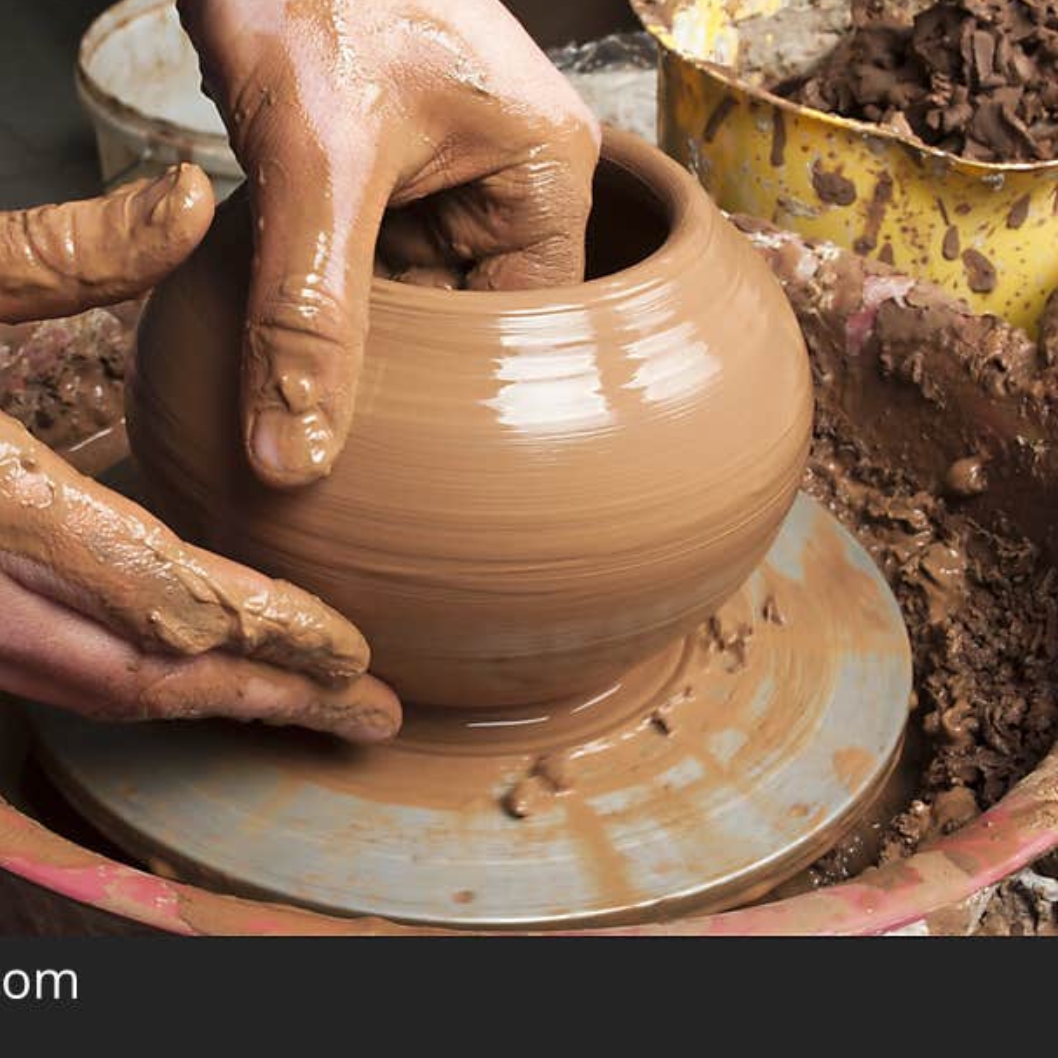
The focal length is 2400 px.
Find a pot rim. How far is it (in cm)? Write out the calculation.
Position in the image: (605, 286)
Edges: (372, 304), (706, 196)
Apparent size = √((706 − 372)² + (304 − 196)²) = 351 px
Real size ≈ 9.2 cm
Distance = focal length × real size / apparent size = 2400 × 9.2 / 351 = 62.9 cm
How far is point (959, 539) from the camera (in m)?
0.767
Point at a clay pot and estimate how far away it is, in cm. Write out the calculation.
Position in the image: (509, 450)
Edges: (149, 492), (807, 413)
Apparent size = √((807 − 149)² + (492 − 413)²) = 663 px
Real size ≈ 16.8 cm
Distance = focal length × real size / apparent size = 2400 × 16.8 / 663 = 60.8 cm
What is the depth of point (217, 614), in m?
0.581
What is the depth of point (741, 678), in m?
0.689
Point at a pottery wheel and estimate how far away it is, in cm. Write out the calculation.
Position in the image: (583, 783)
Edges: (122, 846), (903, 706)
Apparent size = √((903 − 122)² + (846 − 706)²) = 793 px
Real size ≈ 21.6 cm
Distance = focal length × real size / apparent size = 2400 × 21.6 / 793 = 65.4 cm
